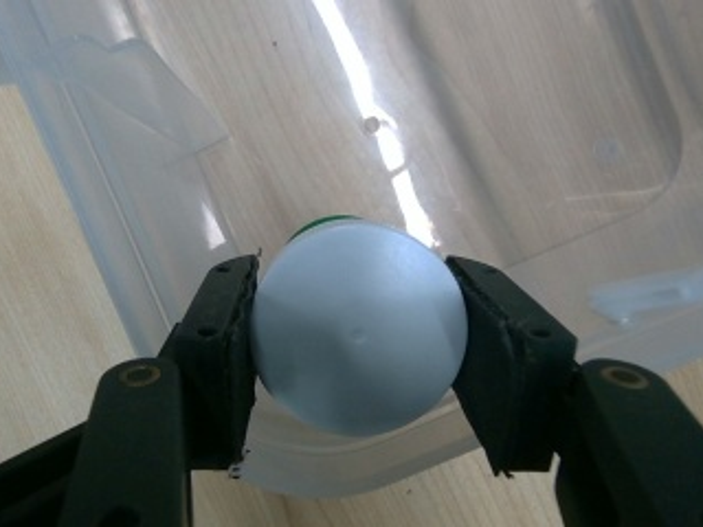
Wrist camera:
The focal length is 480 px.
the white round bottle at (x=354, y=323) range from camera - 0.08 m
pixel (x=515, y=457) depth estimate - 0.08 m
pixel (x=561, y=273) ↔ the white round bottle at (x=354, y=323) distance - 0.14 m
camera range to pixel (x=288, y=165) - 0.19 m
pixel (x=583, y=126) depth value - 0.19 m
pixel (x=561, y=273) distance from lens - 0.20 m
